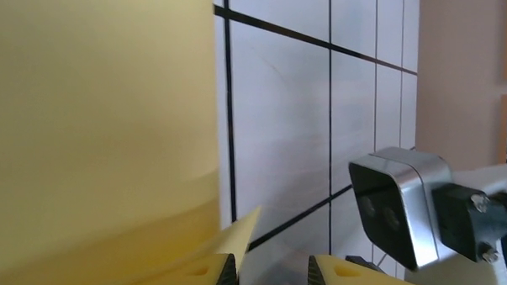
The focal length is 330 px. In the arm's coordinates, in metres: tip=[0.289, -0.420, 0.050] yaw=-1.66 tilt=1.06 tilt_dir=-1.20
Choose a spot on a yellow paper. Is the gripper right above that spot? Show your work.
Yellow paper: at (109, 154)
Spot straight below the gripper: (174, 243)
Gap right in the picture ≈ -0.024 m
Gap up in the picture ≈ 0.032 m
Picture right, in the arm's axes = (cos(yaw), sin(yaw)) = (cos(-1.66), sin(-1.66)) = (-0.089, -0.996)
Picture up, in the arm's axes = (-sin(yaw), cos(yaw)) = (0.996, -0.089)
Move = gap right × picture right + gap up × picture up = -0.024 × (-0.089, -0.996) + 0.032 × (0.996, -0.089) = (0.034, 0.021) m
New position = tip + move = (0.289, -0.420) + (0.034, 0.021) = (0.323, -0.399) m
Distance to move = √(0.034² + 0.021²) = 0.040 m
Lined up (within 0.02 m)? 0.040 ≥ 0.02, so no
